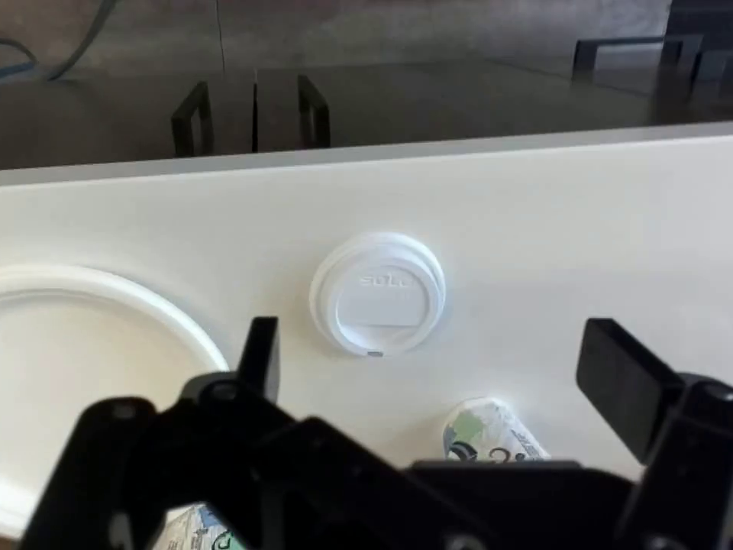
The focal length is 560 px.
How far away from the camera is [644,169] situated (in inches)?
14.94

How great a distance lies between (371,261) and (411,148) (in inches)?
3.03

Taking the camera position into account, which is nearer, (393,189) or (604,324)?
(604,324)

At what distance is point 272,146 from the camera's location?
45.1cm

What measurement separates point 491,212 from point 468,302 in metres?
0.066

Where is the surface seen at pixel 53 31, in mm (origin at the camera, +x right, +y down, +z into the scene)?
(-623, -484, 1072)

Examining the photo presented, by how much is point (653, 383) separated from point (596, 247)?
28.5 centimetres

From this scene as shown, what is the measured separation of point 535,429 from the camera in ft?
1.510

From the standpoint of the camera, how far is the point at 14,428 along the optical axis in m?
0.375

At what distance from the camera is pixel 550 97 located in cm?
57.4

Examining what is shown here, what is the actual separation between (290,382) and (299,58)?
937 millimetres

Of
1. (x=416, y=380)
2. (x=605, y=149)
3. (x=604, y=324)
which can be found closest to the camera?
(x=604, y=324)

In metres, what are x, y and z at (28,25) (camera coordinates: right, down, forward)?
(-0.664, -0.491, 1.057)

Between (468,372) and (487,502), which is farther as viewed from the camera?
(468,372)

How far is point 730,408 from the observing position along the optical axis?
0.115 metres

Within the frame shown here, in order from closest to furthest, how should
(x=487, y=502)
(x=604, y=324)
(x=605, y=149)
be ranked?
1. (x=487, y=502)
2. (x=604, y=324)
3. (x=605, y=149)

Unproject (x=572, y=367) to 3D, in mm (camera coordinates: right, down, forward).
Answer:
(155, 70, 438)

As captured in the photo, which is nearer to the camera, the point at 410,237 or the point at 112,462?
the point at 112,462

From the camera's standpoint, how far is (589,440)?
0.475 m

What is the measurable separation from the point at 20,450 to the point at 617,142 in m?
0.457

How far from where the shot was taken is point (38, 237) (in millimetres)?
327

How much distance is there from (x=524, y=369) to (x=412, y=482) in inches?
14.49

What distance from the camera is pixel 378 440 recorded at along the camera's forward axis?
437mm
